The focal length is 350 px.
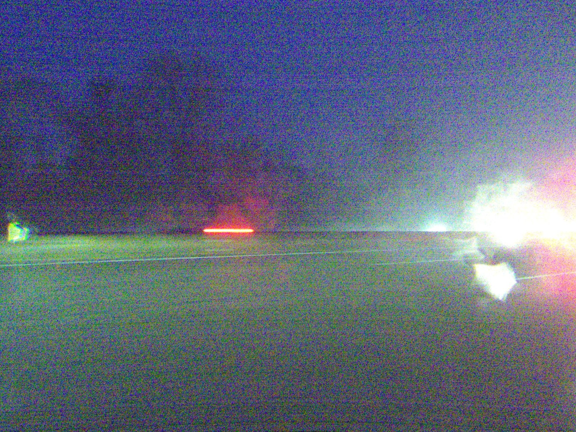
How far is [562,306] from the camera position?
5.96 metres

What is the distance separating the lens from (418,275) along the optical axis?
29.8 ft

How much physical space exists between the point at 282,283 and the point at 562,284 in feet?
21.5

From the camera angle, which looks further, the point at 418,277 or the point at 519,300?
the point at 418,277

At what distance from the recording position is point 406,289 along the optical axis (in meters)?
7.24

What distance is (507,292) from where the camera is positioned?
7069 mm

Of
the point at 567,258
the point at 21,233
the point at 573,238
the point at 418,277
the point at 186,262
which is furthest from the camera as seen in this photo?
the point at 573,238

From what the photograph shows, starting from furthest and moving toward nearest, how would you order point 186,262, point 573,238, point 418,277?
point 573,238 > point 186,262 > point 418,277

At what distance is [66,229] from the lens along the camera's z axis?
14457mm

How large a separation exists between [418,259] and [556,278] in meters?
4.46

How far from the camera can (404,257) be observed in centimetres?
1256

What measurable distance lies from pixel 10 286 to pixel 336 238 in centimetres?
1245

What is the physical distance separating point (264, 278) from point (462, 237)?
17168 millimetres

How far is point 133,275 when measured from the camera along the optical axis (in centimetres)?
871

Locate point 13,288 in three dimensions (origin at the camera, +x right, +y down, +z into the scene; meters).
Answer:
(-5.19, 1.33, 7.01)

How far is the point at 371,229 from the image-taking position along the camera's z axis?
21.6m

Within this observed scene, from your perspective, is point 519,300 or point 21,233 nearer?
point 519,300

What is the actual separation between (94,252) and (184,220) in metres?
57.0

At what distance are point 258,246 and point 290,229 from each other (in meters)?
4.43

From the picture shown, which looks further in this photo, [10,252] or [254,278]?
[10,252]

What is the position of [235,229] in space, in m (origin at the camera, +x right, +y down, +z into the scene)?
(-2.58, 0.65, 17.67)

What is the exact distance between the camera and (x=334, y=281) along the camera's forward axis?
8.24 metres

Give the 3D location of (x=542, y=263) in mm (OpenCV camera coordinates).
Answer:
(8983, 1613, 12026)
